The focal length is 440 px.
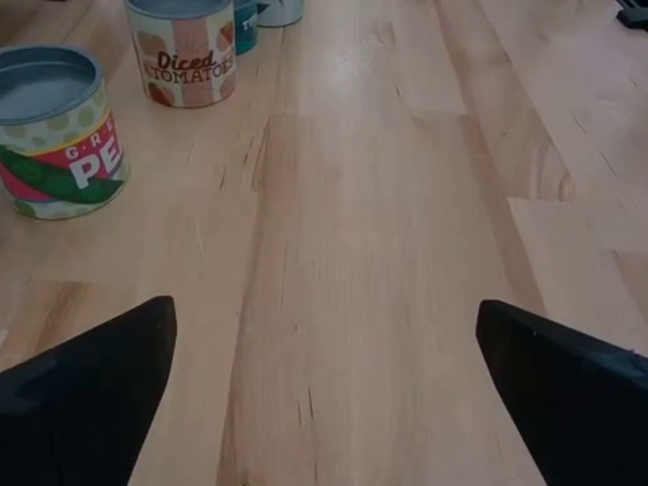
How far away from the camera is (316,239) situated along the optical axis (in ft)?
0.727

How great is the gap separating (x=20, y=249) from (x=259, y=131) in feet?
0.480

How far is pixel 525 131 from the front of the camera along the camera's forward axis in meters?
0.302

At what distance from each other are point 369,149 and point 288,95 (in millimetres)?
74

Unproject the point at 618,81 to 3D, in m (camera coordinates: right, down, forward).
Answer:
(0.235, -0.129, 0.363)

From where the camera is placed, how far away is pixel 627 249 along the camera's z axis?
24.2 cm

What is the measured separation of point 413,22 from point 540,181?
0.207 metres

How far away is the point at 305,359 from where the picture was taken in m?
0.180

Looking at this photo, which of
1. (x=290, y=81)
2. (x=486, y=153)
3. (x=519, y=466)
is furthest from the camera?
(x=290, y=81)

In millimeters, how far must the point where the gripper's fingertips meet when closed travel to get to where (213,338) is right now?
89

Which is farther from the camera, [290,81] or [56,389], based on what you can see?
[290,81]

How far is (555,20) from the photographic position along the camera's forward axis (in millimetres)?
430

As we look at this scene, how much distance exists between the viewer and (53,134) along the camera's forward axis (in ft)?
0.586

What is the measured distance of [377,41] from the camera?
0.364 meters

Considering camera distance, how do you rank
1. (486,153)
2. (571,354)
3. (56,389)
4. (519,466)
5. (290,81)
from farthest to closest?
(290,81) → (486,153) → (519,466) → (571,354) → (56,389)

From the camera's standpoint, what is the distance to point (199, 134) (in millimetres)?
264

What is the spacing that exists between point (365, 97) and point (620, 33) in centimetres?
29.2

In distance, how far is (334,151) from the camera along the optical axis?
0.873 feet

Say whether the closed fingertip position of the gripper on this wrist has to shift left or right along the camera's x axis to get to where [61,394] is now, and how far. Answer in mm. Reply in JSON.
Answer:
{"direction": "left", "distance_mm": 40}

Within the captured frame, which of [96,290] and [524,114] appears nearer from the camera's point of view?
[96,290]

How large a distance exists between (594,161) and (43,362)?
0.319m

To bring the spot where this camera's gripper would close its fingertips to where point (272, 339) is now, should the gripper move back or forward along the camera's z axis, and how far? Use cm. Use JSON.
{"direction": "forward", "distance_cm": 7.4}

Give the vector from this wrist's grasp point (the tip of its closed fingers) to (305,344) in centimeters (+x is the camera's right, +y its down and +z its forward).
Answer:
(-1.1, 2.3, 7.5)

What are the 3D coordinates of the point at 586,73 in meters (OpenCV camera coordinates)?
(0.212, -0.137, 0.365)

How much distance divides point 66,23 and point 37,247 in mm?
232

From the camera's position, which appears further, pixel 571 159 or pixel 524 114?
pixel 524 114

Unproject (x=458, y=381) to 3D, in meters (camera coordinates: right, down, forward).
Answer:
(0.055, 0.057, 0.182)
